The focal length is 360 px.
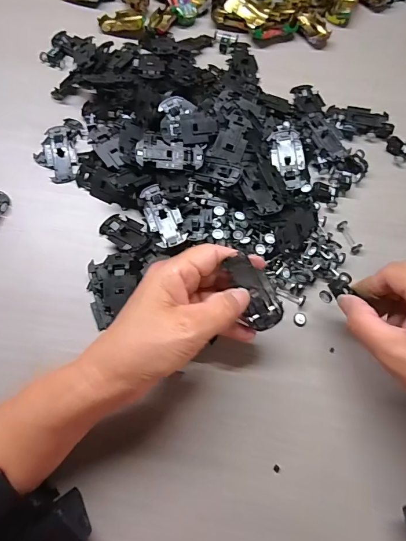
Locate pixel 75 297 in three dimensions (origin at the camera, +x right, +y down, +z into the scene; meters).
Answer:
(-0.117, 0.023, 0.321)

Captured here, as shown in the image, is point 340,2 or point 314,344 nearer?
point 314,344

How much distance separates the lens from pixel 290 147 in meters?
0.36

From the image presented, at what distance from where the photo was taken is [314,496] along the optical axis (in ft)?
0.97

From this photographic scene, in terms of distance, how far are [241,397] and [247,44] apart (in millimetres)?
411

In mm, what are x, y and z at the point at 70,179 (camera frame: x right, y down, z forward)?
(-140, -97, 363)

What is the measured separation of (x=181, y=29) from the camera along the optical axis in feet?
1.46

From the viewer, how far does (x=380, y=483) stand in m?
0.29

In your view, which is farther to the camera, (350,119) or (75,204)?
(350,119)

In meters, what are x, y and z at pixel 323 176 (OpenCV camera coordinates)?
(0.126, -0.101, 0.379)

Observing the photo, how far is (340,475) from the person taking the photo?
0.983 ft

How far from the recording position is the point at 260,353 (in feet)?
1.05

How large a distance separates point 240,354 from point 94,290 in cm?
14.1

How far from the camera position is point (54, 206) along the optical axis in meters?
0.35

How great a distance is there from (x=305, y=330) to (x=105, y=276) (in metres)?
0.18

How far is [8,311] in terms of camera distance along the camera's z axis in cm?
31.8

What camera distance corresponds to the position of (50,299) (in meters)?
0.32

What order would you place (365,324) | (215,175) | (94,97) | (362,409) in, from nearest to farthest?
(365,324) → (362,409) → (215,175) → (94,97)

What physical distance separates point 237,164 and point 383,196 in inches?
6.32

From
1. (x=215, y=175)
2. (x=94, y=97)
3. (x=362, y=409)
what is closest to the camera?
(x=362, y=409)

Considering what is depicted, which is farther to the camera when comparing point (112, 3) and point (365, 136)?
point (112, 3)

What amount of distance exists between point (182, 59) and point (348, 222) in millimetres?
275

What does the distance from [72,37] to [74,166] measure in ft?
0.66
